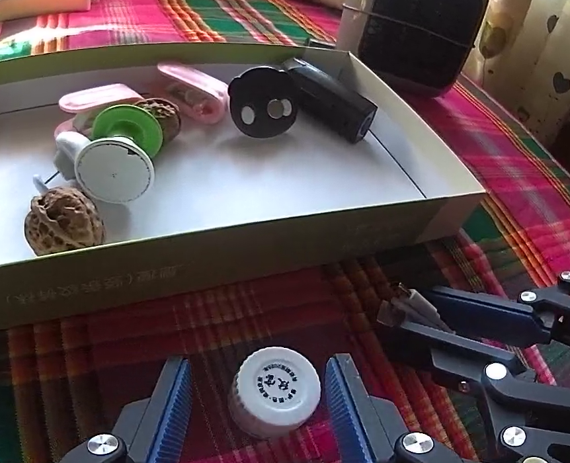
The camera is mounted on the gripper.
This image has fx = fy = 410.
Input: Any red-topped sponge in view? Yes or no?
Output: no
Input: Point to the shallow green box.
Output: (192, 269)
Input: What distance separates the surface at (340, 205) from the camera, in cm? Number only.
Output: 20.9
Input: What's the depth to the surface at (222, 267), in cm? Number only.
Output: 14.3
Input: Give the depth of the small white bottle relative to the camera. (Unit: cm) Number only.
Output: 11.6
